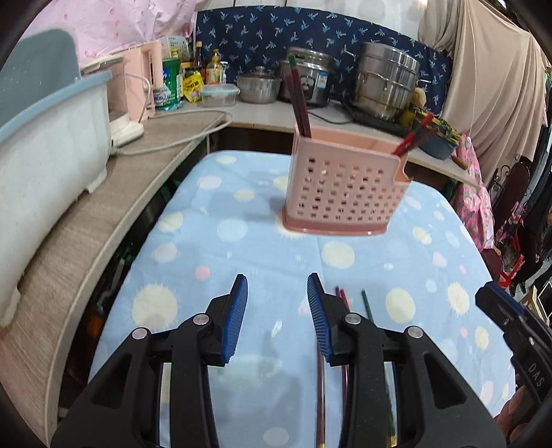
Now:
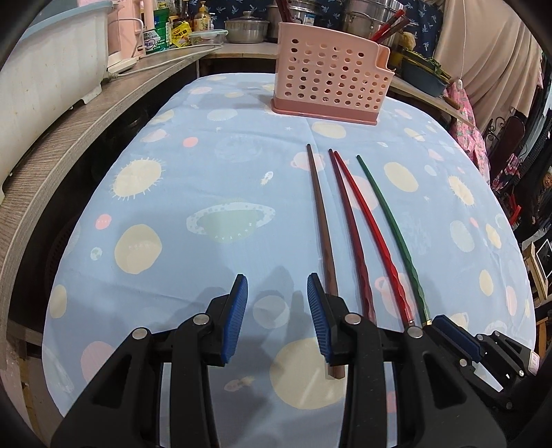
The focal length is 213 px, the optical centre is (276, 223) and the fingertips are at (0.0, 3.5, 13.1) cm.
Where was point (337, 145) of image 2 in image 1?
[344, 280]
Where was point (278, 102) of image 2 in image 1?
[290, 220]
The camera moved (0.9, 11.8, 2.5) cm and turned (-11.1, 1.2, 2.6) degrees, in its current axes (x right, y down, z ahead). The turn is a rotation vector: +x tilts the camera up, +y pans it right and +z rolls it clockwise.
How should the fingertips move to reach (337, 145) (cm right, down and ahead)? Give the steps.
In image 1: (344, 280)
Lens distortion: too large to triangulate
Estimated depth ≈ 25.5 cm
Right of the camera ≈ 7.8 cm
Down from the camera ≈ -10.1 cm
From the fingertips = (right, down, depth) − fingertips = (7.8, -10.1, 25.5) − (0.0, 3.5, 13.1) = (7.8, -13.6, 12.4) cm
Between the fingers? no
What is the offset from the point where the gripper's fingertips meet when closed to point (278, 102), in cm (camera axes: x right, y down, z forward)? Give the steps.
In image 1: (290, 220)
Lens distortion: too large to triangulate
Estimated depth ≈ 28.8 cm
Right of the camera ≈ 0.3 cm
Down from the camera ≈ -18.5 cm
From the fingertips = (right, down, depth) − fingertips = (0.3, -18.5, 28.8) − (0.0, 3.5, 13.1) = (0.3, -22.0, 15.7) cm
Between the fingers? no
